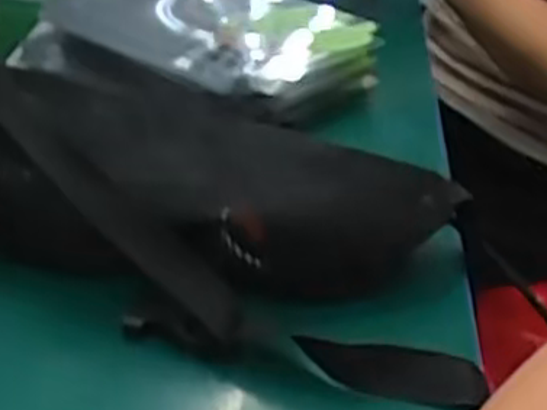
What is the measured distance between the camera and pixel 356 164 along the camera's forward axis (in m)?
0.543

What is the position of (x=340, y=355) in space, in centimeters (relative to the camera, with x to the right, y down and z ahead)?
(3.0, 6.9, 45.8)

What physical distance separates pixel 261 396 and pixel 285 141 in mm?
146

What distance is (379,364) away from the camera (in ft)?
1.506

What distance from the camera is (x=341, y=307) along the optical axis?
522 mm

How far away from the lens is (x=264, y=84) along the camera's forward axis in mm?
667

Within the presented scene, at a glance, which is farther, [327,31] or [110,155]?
[327,31]

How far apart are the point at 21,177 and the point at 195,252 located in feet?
0.324

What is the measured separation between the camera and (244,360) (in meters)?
0.476

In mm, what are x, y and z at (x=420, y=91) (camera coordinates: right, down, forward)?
(133, -103, 911)

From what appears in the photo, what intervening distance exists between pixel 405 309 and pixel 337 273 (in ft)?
0.161

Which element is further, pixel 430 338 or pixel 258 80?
pixel 258 80

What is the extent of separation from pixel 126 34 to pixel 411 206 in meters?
0.260

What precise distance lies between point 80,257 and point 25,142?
0.065 m

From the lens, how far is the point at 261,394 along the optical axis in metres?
0.466

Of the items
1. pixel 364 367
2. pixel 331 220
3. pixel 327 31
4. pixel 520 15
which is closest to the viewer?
pixel 364 367

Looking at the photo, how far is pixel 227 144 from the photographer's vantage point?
52.5cm

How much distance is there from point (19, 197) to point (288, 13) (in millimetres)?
335

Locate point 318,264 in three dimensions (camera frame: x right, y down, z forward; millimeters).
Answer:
(23, 30, 504)

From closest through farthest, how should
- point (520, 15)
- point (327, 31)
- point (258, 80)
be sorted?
point (258, 80)
point (327, 31)
point (520, 15)

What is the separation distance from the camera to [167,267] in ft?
1.577

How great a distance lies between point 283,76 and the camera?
2.210ft

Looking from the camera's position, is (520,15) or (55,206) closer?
(55,206)
